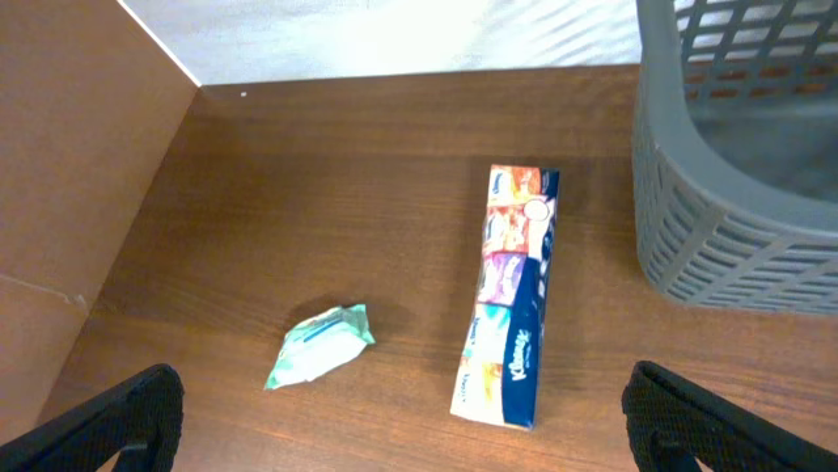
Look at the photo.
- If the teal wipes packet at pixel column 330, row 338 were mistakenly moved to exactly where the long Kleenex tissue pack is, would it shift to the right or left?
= right
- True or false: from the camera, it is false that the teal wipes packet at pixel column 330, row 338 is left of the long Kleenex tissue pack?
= false
